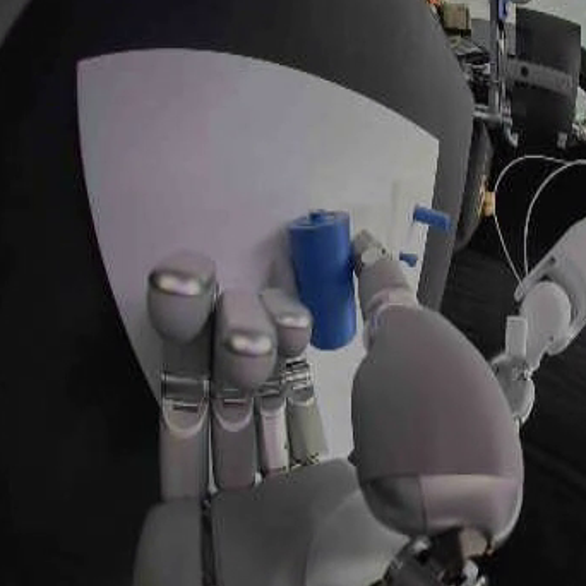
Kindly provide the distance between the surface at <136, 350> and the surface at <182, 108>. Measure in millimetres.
84 millimetres

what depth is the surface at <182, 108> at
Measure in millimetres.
81 millimetres

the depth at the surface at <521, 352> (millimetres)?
200 millimetres

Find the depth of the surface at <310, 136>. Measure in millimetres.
127 millimetres

